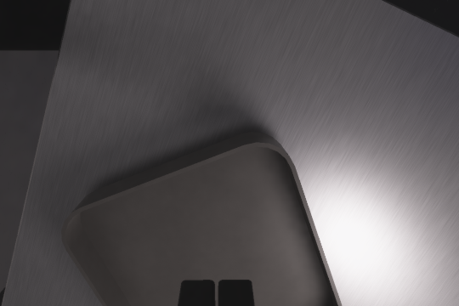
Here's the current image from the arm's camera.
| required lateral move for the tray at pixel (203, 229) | left |
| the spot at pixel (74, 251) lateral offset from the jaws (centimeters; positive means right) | -14 |
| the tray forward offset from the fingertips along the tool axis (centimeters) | 20 |
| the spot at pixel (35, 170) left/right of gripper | left |
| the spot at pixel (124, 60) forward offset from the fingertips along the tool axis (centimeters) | 21 |
